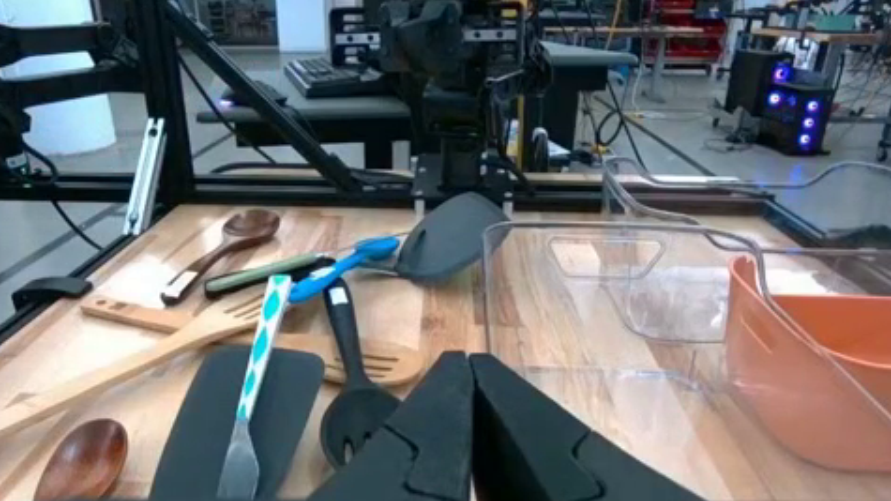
What lateral offset do the fingertips have to make up to be aligned with the orange bin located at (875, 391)? Reply in plain English.
Taken left-right from the claw, the orange bin is located 0.221 m right.
How far ahead of the fingertips is the orange bin, measured along the gripper's pointing direction? Reply in plain English.
To be level with the orange bin, the gripper must still advance 0.168 m.
Which direction along the image's vertical axis must the gripper shift to point at the orange bin? Reply in plain English.
For the jaws to point directly at the orange bin, the camera frame direction is down.
